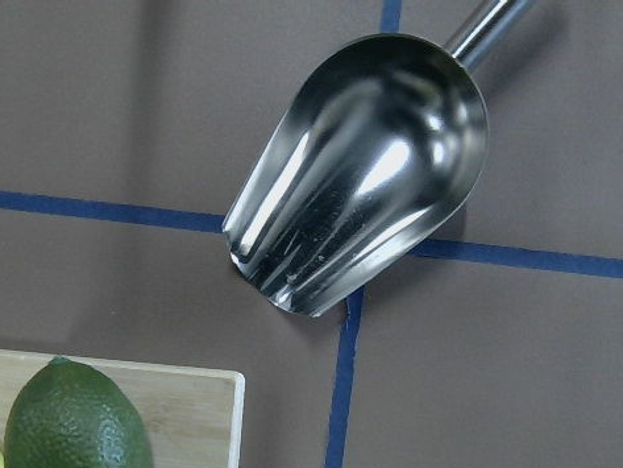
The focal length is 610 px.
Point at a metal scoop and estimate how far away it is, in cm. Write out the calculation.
Position in the image: (372, 158)
Edge pixels: (300, 89), (468, 193)
Span in the image = sqrt((468 - 300)^2 + (193 - 89)^2) = 198 px
True span ≈ 9.6 cm
Distance from the camera = focal length * true span / span in the image = 610 * 9.6 / 198 = 29.6 cm
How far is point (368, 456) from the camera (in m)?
0.334
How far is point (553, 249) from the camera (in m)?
0.326
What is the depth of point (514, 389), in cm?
32.9
